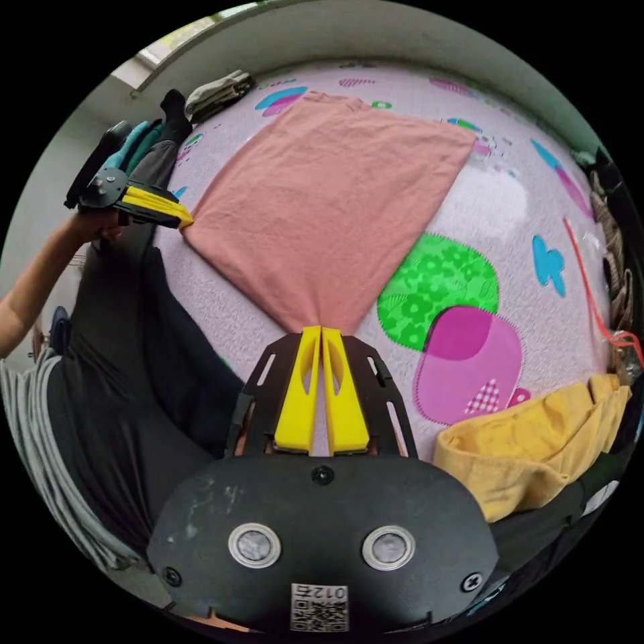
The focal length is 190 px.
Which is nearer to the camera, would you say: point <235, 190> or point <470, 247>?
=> point <470, 247>
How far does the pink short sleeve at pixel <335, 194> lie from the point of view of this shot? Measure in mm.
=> 209 millimetres
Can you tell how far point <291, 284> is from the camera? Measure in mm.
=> 217 millimetres
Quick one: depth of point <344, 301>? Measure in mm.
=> 207 millimetres
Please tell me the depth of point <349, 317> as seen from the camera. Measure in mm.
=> 205 millimetres
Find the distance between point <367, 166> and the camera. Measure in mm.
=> 196 millimetres
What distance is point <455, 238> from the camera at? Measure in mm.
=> 183 millimetres
